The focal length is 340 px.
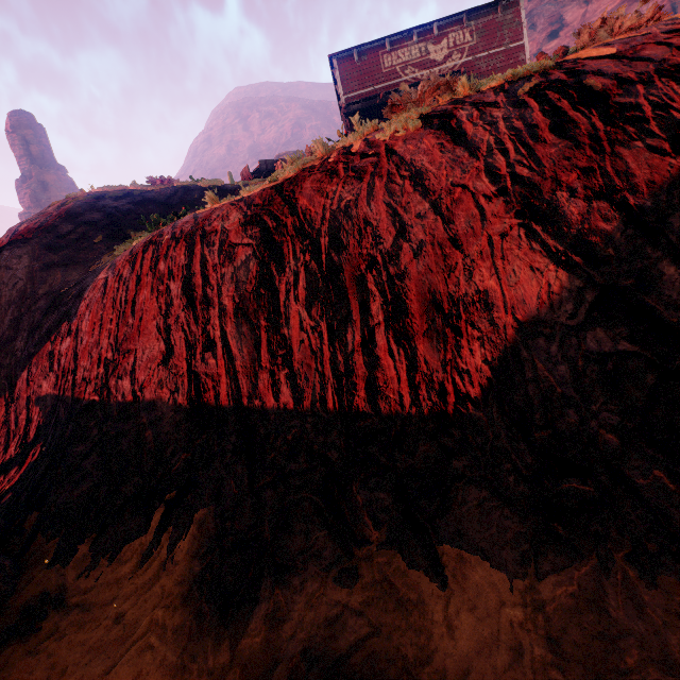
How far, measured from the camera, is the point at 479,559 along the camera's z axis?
279 cm

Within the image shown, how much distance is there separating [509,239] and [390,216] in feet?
4.72

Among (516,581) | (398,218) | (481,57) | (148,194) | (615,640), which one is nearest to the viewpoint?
(615,640)

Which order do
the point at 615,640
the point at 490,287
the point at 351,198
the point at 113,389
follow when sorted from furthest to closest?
the point at 113,389
the point at 351,198
the point at 490,287
the point at 615,640

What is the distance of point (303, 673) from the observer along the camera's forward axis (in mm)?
2473

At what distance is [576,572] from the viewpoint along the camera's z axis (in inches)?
98.5

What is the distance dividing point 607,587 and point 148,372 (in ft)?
18.9

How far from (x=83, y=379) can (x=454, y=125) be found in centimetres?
742

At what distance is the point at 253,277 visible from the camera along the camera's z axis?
15.9 ft

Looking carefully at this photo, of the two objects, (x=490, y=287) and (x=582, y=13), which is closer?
(x=490, y=287)

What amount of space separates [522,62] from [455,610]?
2452 centimetres

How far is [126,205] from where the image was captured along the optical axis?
41.6 feet

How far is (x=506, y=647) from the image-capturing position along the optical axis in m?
2.29

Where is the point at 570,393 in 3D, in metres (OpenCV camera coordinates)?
(2.22, 0.52, 3.28)

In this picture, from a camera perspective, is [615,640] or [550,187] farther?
[550,187]

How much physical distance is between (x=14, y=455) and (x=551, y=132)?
415 inches

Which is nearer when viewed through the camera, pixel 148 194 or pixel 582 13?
pixel 148 194

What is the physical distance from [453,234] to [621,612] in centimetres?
355

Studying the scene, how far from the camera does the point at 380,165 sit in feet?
15.8

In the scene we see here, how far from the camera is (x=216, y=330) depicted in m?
4.88

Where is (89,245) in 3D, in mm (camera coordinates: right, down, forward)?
(-7791, -2928, 10586)

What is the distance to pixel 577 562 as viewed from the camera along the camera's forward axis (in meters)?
2.54

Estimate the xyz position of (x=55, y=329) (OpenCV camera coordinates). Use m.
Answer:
(-6.47, -0.23, 7.73)
